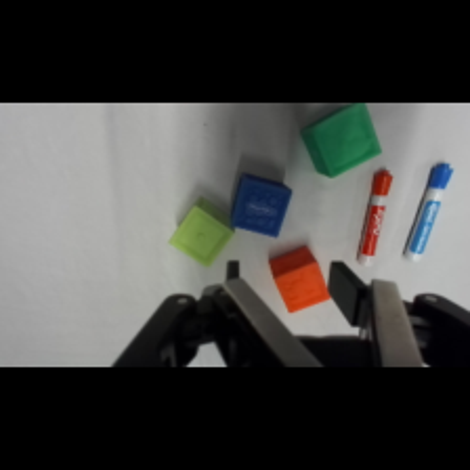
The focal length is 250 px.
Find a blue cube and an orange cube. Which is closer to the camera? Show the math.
Blue cube: at (261, 204), depth ≈ 28.1 cm
Orange cube: at (298, 278), depth ≈ 31.2 cm
Comparison: 28.1 < 31.2
Closer: blue cube
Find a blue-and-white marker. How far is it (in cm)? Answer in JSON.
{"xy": [426, 208], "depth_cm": 32.3}
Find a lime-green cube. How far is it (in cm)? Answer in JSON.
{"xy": [202, 233], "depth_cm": 29.2}
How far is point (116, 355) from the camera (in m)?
0.413
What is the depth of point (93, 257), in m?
0.356
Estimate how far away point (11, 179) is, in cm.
32.1
